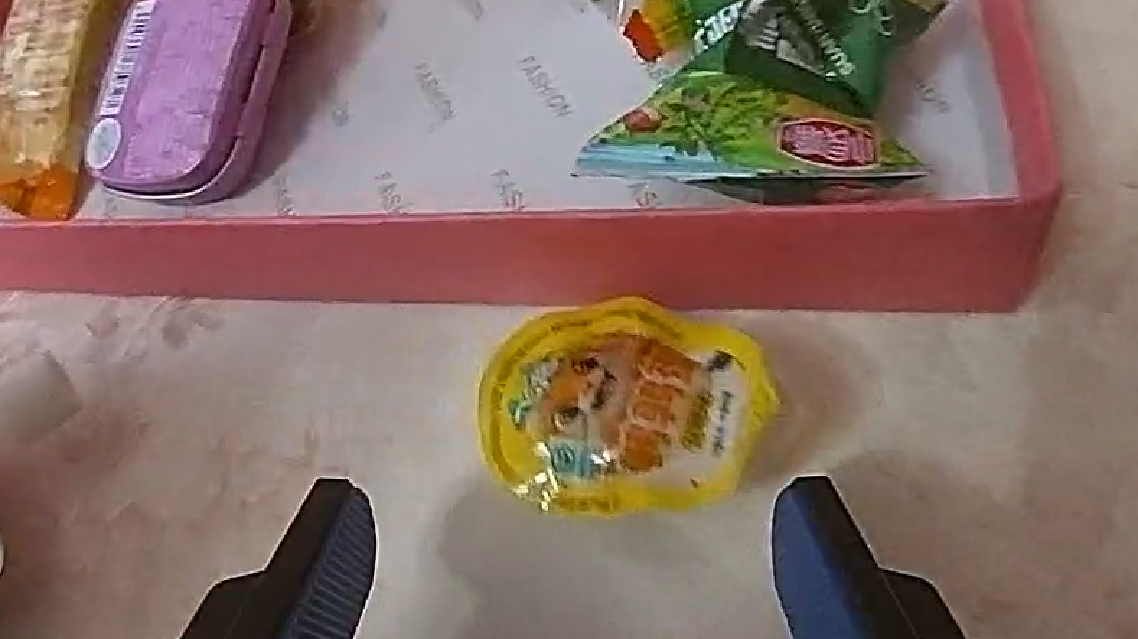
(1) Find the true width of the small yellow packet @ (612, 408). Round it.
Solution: 5 centimetres
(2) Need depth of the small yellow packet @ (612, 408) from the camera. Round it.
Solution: 13 centimetres
